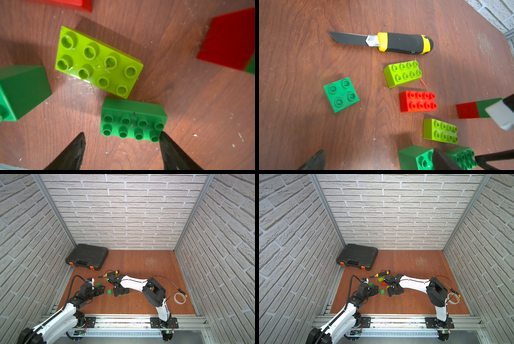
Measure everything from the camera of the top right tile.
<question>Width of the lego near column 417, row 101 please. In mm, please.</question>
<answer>31 mm</answer>
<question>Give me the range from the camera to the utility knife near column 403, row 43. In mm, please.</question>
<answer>199 mm</answer>
